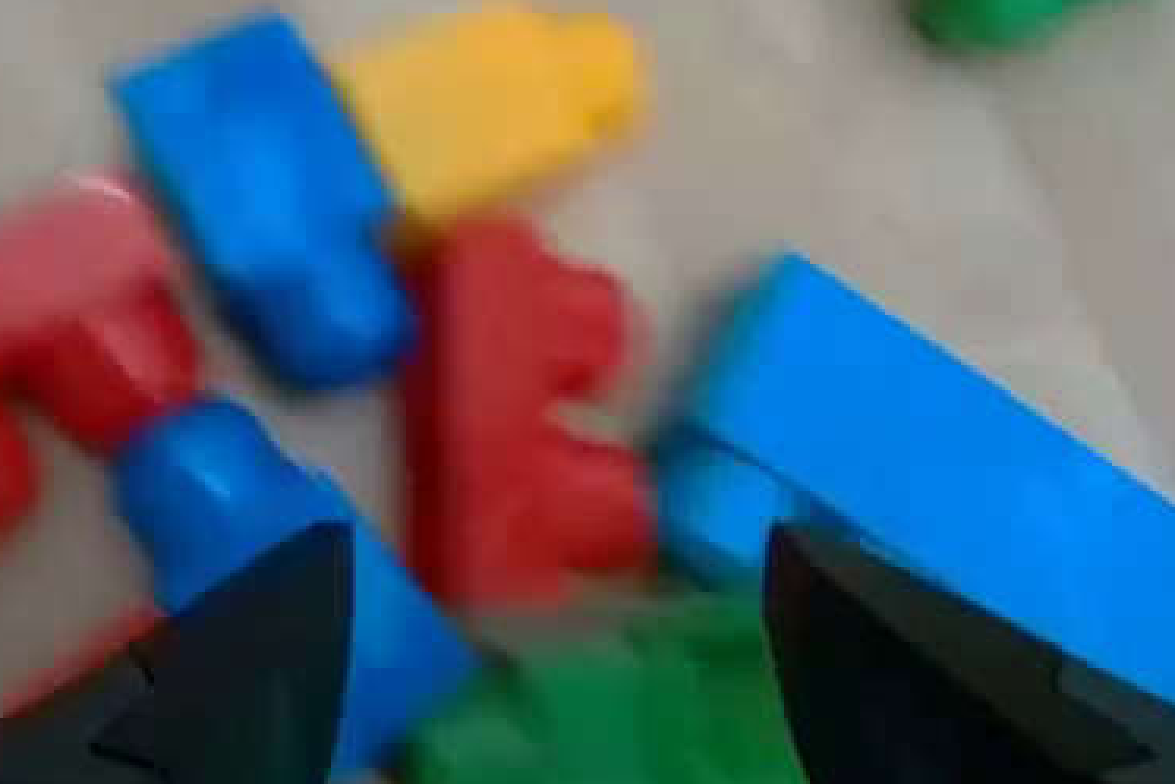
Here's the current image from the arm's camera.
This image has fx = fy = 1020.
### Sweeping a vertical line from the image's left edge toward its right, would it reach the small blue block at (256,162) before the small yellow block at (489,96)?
yes

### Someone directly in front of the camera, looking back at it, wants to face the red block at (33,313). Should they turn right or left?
right

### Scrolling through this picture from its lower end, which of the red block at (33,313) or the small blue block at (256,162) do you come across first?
the red block

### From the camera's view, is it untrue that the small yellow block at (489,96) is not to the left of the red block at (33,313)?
no

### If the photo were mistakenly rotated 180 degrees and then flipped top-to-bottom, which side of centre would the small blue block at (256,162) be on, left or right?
right

